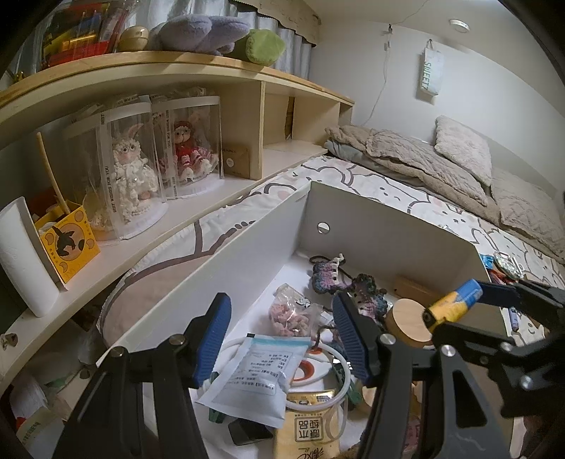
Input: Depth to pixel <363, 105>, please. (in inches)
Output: 43 inches
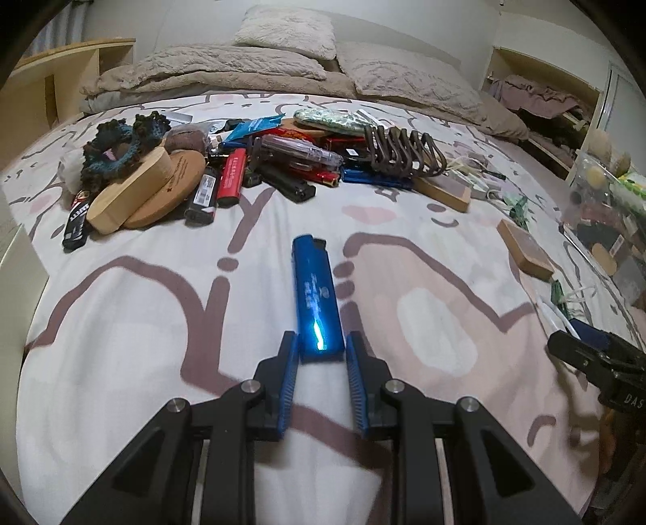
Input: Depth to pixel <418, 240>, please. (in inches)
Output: 7 inches
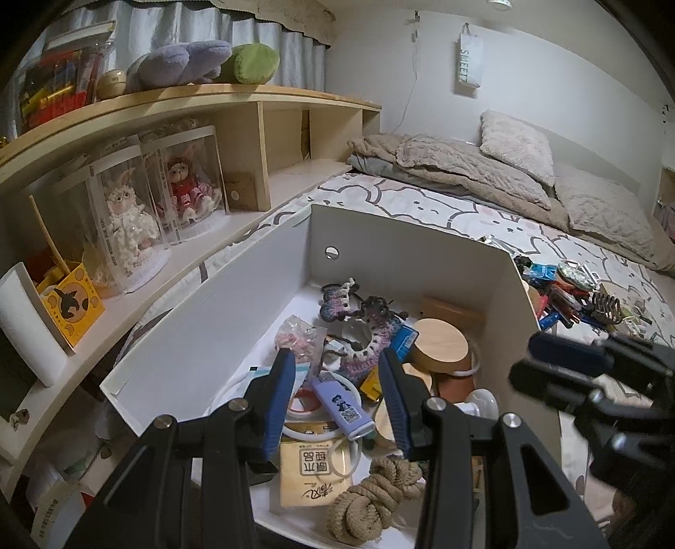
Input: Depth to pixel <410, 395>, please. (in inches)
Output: 3 inches
